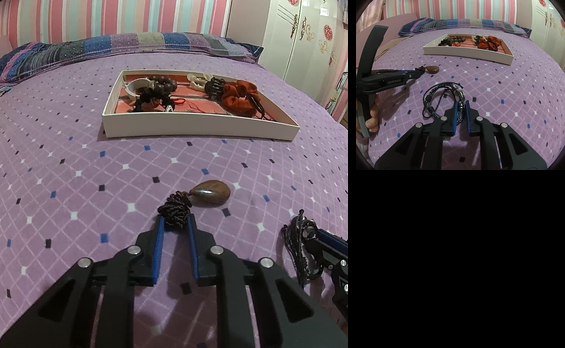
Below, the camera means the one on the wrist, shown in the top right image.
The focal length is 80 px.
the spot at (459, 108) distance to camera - 112 millimeters
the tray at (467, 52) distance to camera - 245 millimeters
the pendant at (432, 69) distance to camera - 188 millimeters
